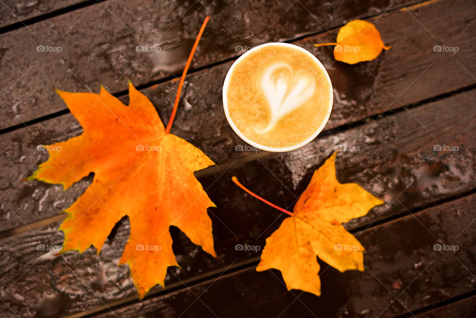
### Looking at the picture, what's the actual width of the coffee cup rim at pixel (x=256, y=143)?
~8.6 centimetres.

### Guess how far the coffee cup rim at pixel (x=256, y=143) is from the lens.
~27.8 centimetres.

